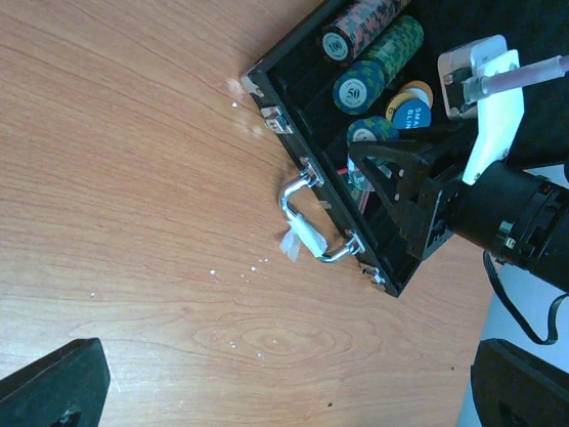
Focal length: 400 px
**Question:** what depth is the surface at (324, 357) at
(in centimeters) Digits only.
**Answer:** 44.1

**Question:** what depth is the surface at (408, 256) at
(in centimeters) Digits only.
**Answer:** 47.3

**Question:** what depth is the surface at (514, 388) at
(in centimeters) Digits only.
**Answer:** 7.7

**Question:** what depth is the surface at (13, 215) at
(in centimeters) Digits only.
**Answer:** 24.5

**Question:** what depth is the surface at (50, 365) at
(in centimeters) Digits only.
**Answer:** 7.6

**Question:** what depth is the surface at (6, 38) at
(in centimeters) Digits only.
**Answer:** 23.2

